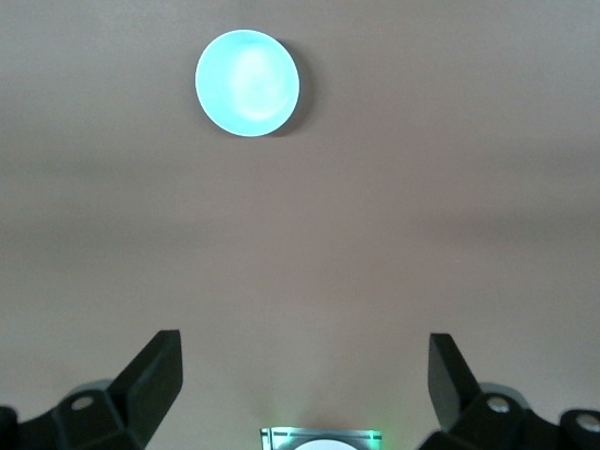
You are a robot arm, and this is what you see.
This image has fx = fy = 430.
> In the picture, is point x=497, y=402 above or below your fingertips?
below
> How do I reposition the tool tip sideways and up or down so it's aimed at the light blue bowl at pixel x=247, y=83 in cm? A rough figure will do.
left: 10, then up: 15
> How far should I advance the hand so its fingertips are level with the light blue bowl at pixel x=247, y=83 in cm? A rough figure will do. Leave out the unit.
38
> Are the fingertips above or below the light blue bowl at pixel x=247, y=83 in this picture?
below
